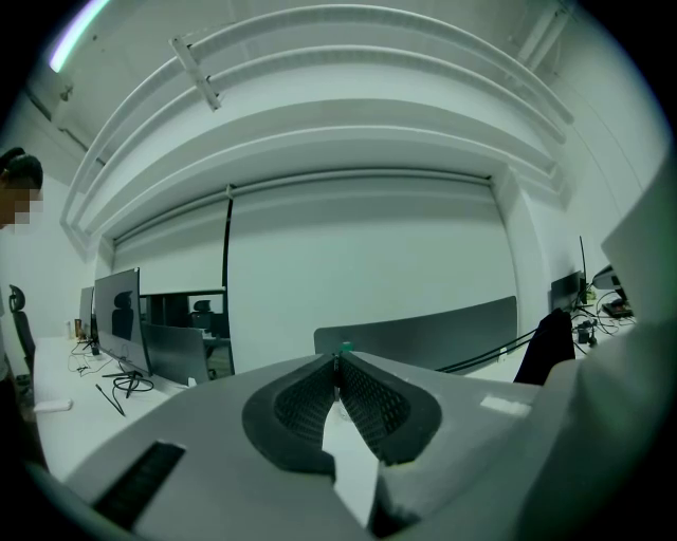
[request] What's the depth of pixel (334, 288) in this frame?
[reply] 72.2 centimeters
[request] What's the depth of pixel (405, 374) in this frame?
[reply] 7.2 centimeters
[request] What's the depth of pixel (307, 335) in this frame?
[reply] 69.2 centimeters
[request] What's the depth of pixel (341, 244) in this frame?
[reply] 75.3 centimeters
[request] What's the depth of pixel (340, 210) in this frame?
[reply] 78.1 centimeters
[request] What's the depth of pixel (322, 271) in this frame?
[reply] 73.6 centimeters
